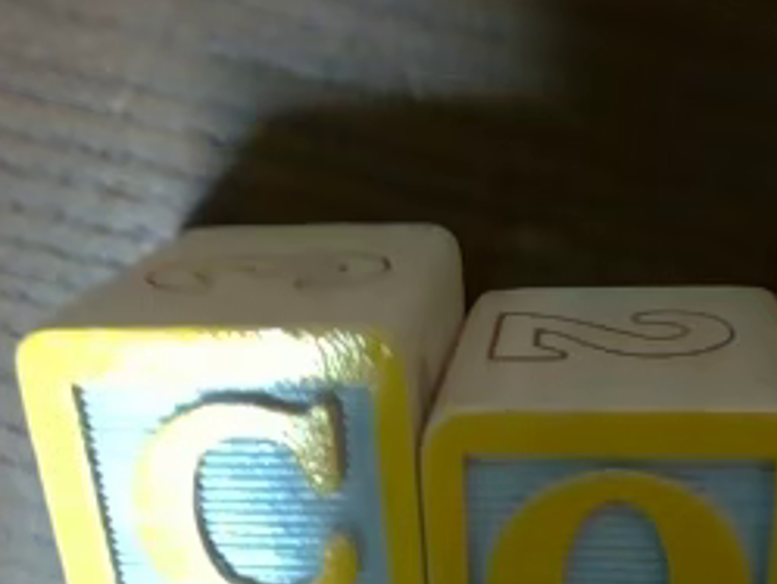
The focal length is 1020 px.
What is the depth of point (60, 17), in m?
0.093
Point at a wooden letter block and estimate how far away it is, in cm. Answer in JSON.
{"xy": [226, 382], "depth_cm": 7.3}
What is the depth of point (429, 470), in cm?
7.2
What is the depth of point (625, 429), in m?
0.069
